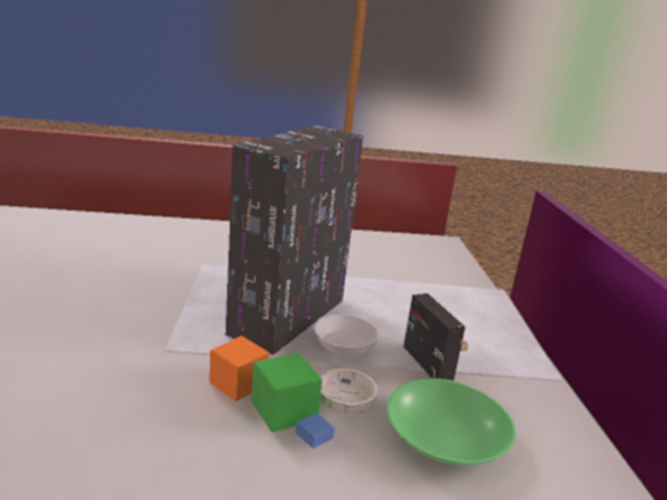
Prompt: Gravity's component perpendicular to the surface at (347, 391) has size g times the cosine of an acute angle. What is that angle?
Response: 0°

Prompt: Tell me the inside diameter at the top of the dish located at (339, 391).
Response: 0.063 m

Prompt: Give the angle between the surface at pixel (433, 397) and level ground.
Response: 38°

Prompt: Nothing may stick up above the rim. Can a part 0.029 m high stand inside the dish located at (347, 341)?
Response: nope

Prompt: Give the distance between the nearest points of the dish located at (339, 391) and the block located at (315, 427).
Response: 0.031 m

